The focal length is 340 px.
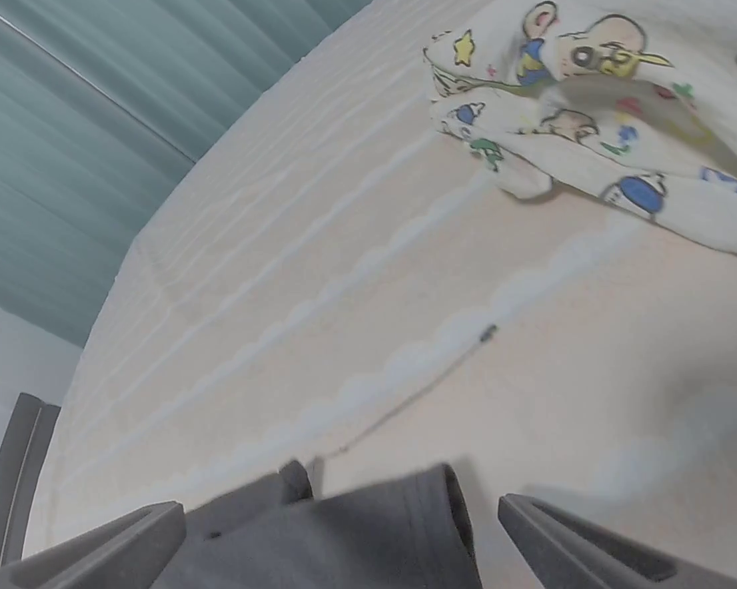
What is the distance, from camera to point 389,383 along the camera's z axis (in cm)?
15.3

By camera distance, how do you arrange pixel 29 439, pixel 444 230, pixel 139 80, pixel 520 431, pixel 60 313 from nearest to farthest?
pixel 520 431 < pixel 444 230 < pixel 139 80 < pixel 29 439 < pixel 60 313

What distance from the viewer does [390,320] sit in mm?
174

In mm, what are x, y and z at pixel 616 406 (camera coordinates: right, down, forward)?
(81, 34, 96)

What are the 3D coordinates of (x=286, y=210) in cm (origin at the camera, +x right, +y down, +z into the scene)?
(-7.8, -8.2, 32.7)

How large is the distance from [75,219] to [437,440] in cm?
201.3

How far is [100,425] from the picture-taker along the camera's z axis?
0.377 m

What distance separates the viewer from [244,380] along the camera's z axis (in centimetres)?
22.1

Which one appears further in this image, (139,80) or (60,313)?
(60,313)

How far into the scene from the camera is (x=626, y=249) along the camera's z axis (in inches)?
4.73

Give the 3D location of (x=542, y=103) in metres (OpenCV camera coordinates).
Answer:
(0.090, -0.098, 0.159)

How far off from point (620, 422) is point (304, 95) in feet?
2.175

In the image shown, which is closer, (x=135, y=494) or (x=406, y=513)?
(x=406, y=513)

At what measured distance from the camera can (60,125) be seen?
107.6 centimetres

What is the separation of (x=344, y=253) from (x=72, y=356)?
2588mm

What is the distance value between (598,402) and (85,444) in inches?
23.96

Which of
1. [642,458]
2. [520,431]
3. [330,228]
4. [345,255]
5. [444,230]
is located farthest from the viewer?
[330,228]

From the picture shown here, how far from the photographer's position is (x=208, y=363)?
0.266m

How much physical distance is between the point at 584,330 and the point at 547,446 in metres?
0.044

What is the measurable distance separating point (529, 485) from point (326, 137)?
1.234 ft

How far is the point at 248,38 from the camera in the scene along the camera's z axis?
1111 mm

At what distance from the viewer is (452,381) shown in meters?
0.136

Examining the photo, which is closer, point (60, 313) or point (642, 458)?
point (642, 458)
